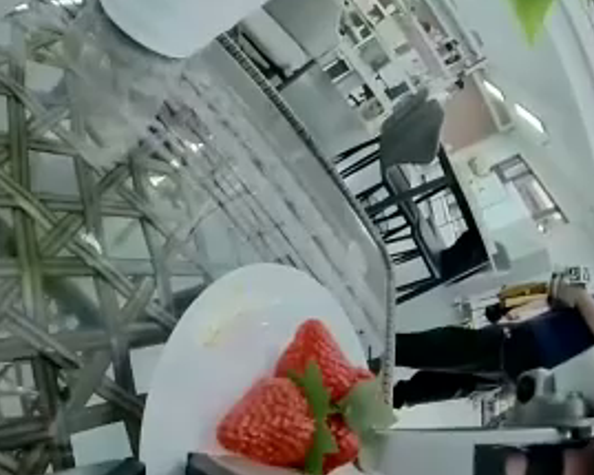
Does the strawberries at (297, 407) fall at a range of less than 32 centimetres from the camera? Answer in JSON. Answer: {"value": true}
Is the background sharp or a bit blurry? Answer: The background looks soft and a bit blurry.
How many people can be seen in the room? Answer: One person, partly in view.
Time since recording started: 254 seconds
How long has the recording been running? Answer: The recording has been running for 254 seconds.
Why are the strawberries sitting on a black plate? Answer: The plate is white, not black.
